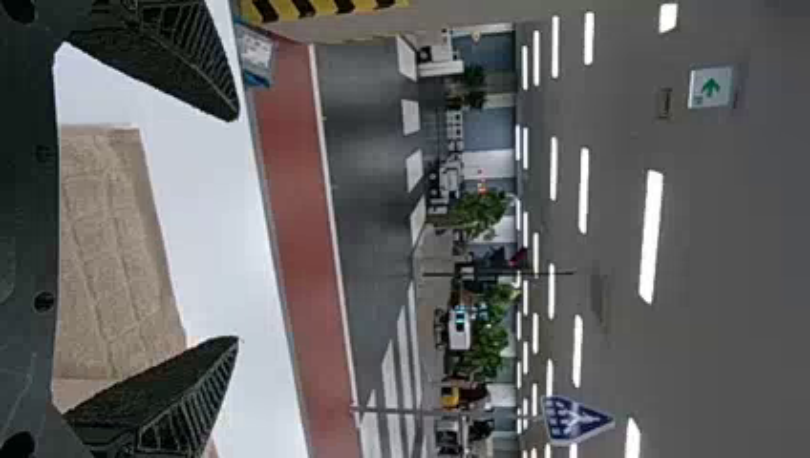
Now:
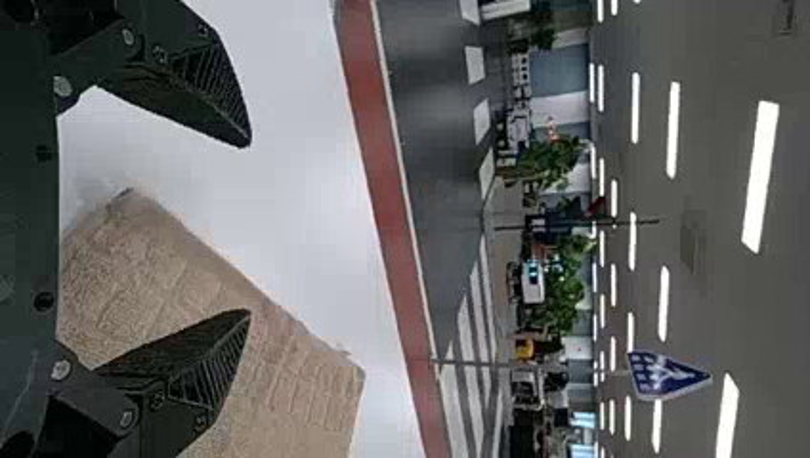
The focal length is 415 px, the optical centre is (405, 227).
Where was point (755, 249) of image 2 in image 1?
[649, 300]
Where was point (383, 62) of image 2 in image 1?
[318, 107]
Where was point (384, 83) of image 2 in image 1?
[318, 127]
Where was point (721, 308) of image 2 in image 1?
[625, 355]
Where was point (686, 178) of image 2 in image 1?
[595, 234]
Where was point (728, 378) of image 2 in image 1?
[632, 421]
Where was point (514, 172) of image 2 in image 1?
[445, 220]
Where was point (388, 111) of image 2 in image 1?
[320, 155]
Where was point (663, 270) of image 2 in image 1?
[577, 319]
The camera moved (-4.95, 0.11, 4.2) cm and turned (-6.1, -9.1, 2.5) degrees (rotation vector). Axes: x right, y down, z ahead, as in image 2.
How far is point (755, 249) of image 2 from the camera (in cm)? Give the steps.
Match in image 1: (649, 300)
Lens distortion: small
Corrected for the turn = (649, 300) rotated by (6.1, 9.1, -2.5) degrees = (746, 248)
Disparity in x = 746 − 755 = -9 px, too small to triangulate
Depth ≈ 343.7 cm
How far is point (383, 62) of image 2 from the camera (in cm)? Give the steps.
Match in image 1: (318, 107)
Lens distortion: small
Corrected for the turn = (318, 107) rotated by (6.1, 9.1, -2.5) degrees = (377, 63)
Disparity in x = 377 − 383 = -6 px, too small to triangulate
Depth ≈ 293.6 cm
